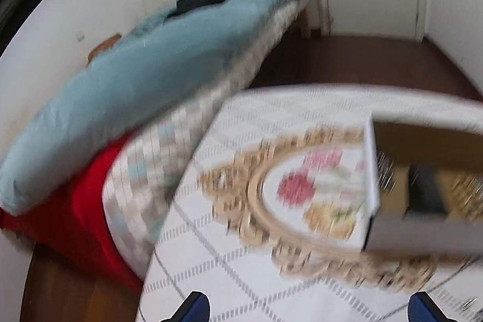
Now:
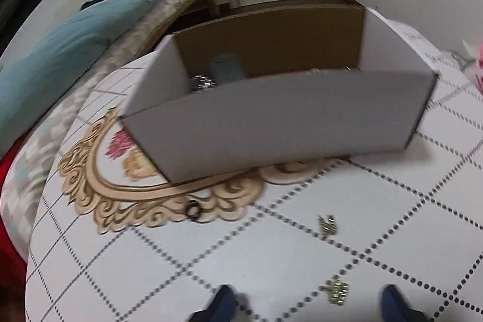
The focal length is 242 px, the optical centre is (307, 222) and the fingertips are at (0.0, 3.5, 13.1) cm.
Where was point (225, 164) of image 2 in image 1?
[413, 250]
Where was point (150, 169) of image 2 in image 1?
[337, 229]
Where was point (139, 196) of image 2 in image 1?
[330, 253]
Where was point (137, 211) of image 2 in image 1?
[330, 267]
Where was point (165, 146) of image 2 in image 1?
[389, 234]
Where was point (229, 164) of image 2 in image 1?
[415, 250]
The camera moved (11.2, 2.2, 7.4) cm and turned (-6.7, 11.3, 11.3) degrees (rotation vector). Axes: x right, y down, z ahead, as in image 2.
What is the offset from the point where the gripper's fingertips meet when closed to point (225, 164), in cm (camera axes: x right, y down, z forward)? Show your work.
In image 1: (413, 250)
Lens distortion: too large to triangulate
Depth ≈ 15.0 cm
Right of the camera ≈ -5.3 cm
Down from the camera ≈ -3.8 cm
From the fingertips = (right, down, depth) − fingertips = (-5.3, -3.8, 15.0) − (0.0, 3.5, 13.1) = (-5.3, -7.3, 1.9) cm
Between the fingers? no
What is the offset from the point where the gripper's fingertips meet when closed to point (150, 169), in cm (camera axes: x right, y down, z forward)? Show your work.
In image 1: (337, 229)
Lens distortion: too large to triangulate
Depth ≈ 16.4 cm
Right of the camera ≈ -12.8 cm
Down from the camera ≈ -4.4 cm
From the fingertips = (right, down, depth) − fingertips = (-12.8, -4.4, 16.4) − (0.0, 3.5, 13.1) = (-12.8, -7.9, 3.3) cm
Between the fingers? no
